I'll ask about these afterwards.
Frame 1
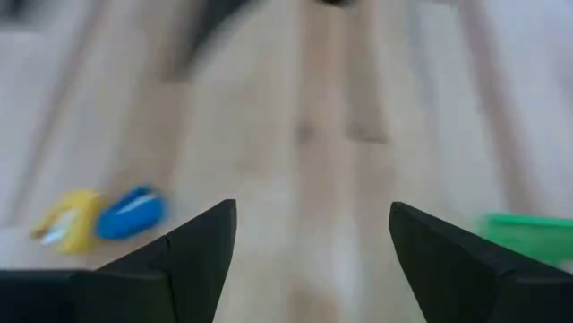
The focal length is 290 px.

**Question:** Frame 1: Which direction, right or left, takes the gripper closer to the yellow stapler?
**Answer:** left

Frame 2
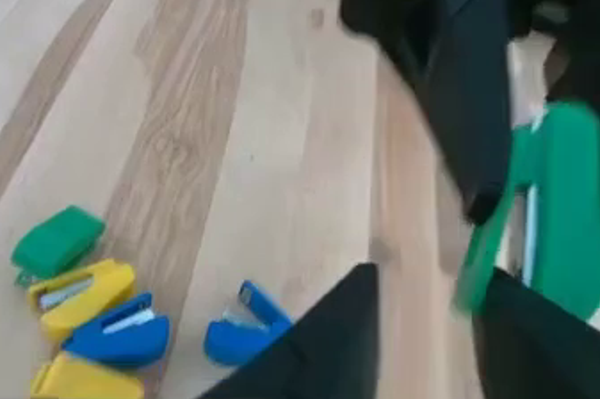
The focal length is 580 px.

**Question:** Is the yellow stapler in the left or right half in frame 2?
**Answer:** left

